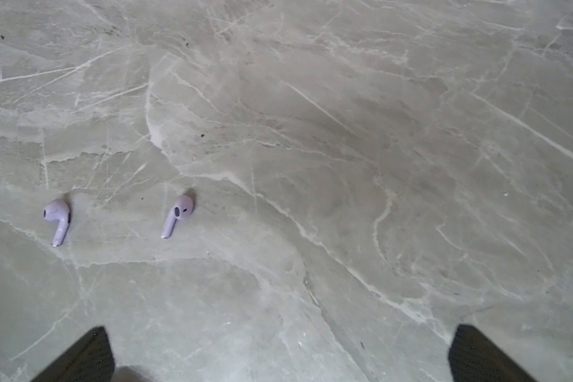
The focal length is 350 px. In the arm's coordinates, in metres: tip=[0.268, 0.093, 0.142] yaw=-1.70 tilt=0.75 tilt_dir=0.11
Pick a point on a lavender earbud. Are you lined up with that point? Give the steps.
Lavender earbud: pixel (60, 214)
Going straight down, the gripper lands at: (322, 293)
Error right in the picture ≈ -0.194 m
Error up in the picture ≈ 0.047 m
Picture right, in the arm's axes = (cos(yaw), sin(yaw)) = (cos(-1.70), sin(-1.70)) = (-0.129, -0.992)
Picture up, in the arm's axes = (-sin(yaw), cos(yaw)) = (0.992, -0.129)
Move = error right × picture right + error up × picture up = -0.194 × (-0.129, -0.992) + 0.047 × (0.992, -0.129) = (0.072, 0.186) m
Goal = tip + move = (0.268, 0.093) + (0.072, 0.186) = (0.340, 0.279) m
Length of the move = √(0.072² + 0.186²) = 0.199 m
Lined up (within 0.02 m)? 0.199 ≥ 0.02, so no
